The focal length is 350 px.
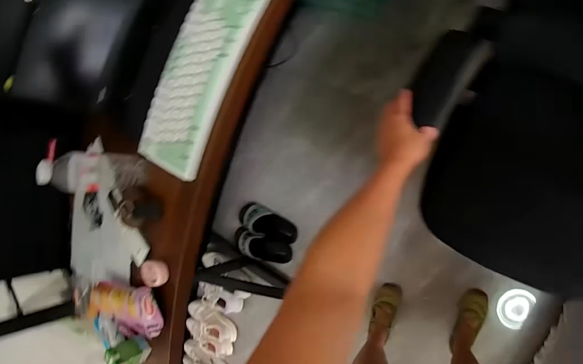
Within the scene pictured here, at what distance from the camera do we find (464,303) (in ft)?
3.088

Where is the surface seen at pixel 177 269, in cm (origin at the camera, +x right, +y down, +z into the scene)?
(-21.4, 14.7, 58.7)

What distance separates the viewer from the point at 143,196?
602 millimetres

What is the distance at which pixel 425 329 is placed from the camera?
3.827ft

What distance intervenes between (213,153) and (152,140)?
0.399 ft

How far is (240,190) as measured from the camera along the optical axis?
140.8cm

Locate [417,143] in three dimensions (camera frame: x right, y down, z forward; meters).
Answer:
(0.177, -0.056, 0.468)

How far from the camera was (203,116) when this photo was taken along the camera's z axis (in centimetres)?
52.9

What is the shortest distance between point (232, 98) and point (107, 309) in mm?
548

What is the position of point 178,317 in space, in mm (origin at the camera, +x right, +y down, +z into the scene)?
(-233, 248, 611)

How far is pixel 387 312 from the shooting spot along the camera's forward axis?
1055mm

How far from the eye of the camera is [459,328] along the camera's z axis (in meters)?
0.933

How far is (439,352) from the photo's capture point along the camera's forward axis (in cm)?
111.8

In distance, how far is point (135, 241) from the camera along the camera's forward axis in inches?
25.35
